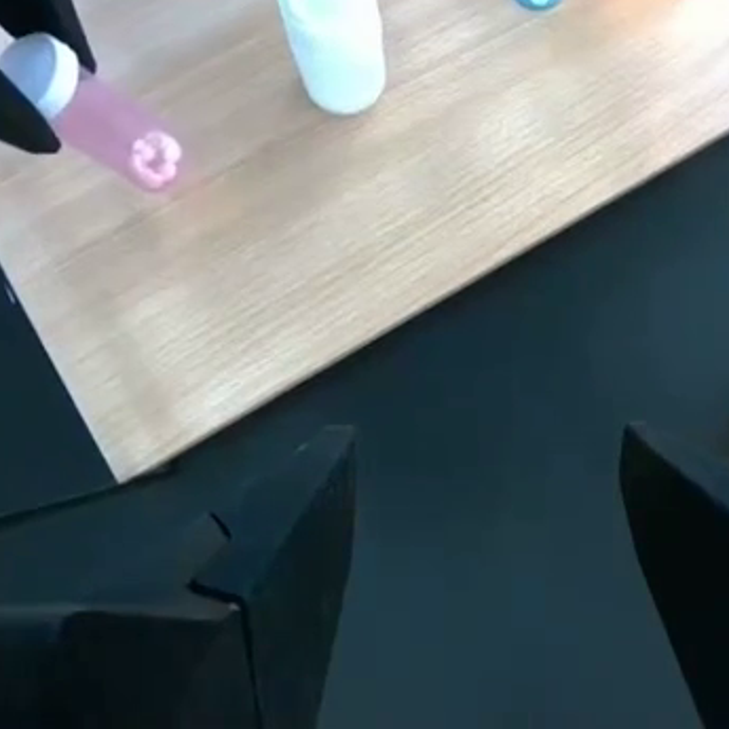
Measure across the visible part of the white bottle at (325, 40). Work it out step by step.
Actual span ≈ 3.2 cm
Opposite edges: (291, 44), (383, 34)
Span in the image = √((383 - 291)² + (44 - 34)²) = 93 px
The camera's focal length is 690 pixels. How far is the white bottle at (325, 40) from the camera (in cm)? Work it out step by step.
Distance from the camera = focal length · actual span / span in the image = 690 · 3.2 / 93 = 23.7 cm
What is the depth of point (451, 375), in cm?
31.5
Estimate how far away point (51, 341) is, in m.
0.268
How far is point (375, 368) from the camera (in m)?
0.315
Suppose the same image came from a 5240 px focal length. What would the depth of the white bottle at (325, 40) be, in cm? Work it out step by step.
Distance from the camera = focal length · actual span / span in the image = 5240 · 3.2 / 93 = 180.3 cm
